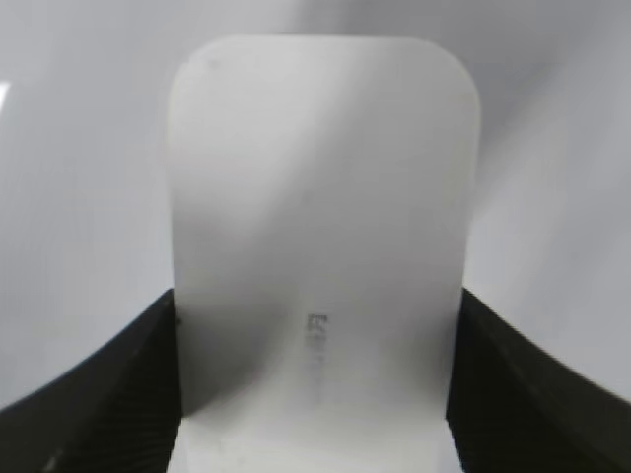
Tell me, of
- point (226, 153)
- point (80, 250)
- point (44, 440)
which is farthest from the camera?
point (80, 250)

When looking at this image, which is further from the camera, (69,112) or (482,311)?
(69,112)

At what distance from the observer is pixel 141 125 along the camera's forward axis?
0.710 ft

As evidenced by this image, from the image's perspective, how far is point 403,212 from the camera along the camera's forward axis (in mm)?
97

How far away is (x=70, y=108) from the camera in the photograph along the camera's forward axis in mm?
216

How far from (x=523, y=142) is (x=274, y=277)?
0.15 m

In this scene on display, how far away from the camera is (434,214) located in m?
0.10

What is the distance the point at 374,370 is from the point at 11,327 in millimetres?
221

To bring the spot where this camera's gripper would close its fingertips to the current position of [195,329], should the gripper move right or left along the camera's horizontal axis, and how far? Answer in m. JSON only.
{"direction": "left", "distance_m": 0.025}

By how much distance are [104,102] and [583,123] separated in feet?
0.68

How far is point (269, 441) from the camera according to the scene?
11.1 cm

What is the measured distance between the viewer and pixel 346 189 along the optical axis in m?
0.10

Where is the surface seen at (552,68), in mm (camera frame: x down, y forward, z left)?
(-62, 202, -97)

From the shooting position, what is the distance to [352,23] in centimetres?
20.0

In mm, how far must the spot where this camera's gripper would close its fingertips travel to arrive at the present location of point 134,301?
150

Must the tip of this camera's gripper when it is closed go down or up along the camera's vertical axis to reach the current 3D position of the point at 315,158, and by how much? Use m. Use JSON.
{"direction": "up", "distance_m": 0.037}

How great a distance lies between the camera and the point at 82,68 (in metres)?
0.21

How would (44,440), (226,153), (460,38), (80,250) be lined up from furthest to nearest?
(80,250)
(460,38)
(226,153)
(44,440)

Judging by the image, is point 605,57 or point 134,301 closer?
point 605,57

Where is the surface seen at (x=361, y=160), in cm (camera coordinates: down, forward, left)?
(-1.1, 9.4, -0.9)

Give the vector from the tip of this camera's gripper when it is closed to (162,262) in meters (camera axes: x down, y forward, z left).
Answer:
(-0.004, 0.113, 0.074)

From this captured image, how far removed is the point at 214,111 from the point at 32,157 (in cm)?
17.2

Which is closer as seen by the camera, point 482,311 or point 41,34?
point 482,311

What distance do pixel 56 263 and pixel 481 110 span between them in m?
0.21

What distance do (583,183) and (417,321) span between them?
15.2 cm

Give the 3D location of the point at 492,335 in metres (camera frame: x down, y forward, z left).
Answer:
(0.022, 0.091, -0.033)

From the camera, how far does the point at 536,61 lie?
0.20m
